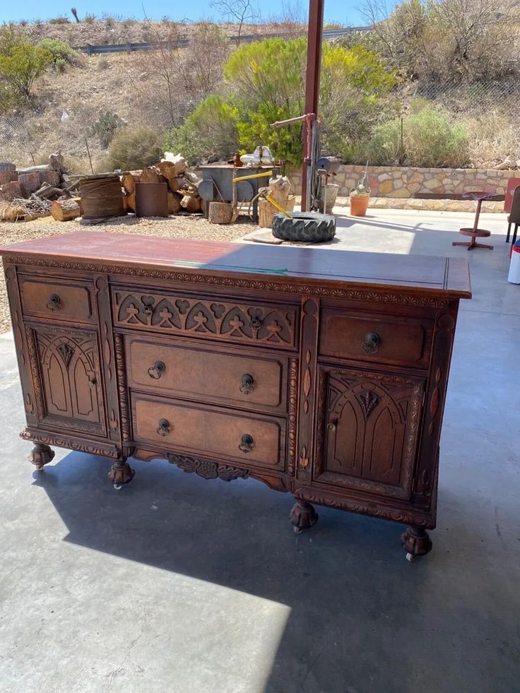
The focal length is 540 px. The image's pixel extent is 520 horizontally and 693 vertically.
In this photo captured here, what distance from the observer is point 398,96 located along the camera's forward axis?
16.4 meters

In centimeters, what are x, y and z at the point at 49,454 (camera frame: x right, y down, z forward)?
(-95, 49, 244)

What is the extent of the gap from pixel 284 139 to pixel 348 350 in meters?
12.2

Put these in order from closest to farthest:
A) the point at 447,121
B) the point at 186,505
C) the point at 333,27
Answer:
the point at 186,505, the point at 447,121, the point at 333,27

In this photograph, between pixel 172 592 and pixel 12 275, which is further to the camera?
pixel 12 275

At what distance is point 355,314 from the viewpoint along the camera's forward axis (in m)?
1.75

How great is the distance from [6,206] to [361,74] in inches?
381

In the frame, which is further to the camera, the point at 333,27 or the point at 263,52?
the point at 333,27

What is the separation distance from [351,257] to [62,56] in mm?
29195

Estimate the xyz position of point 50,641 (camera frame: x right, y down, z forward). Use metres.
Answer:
(-0.61, 0.86, 1.58)

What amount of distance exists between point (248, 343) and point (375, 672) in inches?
41.8

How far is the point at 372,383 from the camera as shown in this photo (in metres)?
1.82

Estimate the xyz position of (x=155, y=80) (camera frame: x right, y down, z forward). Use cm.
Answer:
(-442, -1126, 2288)

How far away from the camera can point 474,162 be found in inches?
502

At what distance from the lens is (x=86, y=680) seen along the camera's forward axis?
145cm

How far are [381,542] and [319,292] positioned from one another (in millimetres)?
985

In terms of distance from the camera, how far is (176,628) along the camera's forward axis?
1631 mm

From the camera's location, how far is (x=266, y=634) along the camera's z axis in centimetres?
161

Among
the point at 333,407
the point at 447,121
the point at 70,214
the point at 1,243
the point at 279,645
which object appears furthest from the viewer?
the point at 447,121

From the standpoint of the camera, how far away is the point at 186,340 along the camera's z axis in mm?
1995

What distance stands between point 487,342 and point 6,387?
329cm

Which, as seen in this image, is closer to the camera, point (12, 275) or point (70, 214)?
point (12, 275)

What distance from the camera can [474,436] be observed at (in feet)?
8.93
